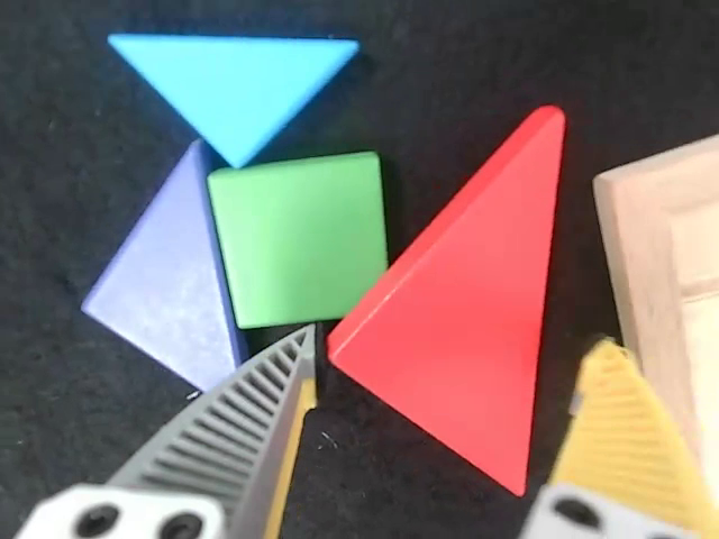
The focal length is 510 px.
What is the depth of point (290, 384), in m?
0.102
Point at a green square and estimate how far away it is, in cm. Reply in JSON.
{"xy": [301, 236], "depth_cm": 10.3}
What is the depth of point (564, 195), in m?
0.108
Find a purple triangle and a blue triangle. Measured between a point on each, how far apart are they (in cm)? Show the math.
Purple triangle: pixel (170, 282), depth ~ 10.7 cm
Blue triangle: pixel (242, 84), depth ~ 9.5 cm
Difference across the image ~ 4.1 cm
Depth difference = 10.7 - 9.5 = 1.2 cm
Distance = sqrt(difference across the image**2 + depth difference**2) = sqrt(4.1**2 + 1.2**2) = 4.3 cm
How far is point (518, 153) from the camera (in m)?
0.098
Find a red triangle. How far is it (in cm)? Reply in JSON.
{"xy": [466, 316], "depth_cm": 10.9}
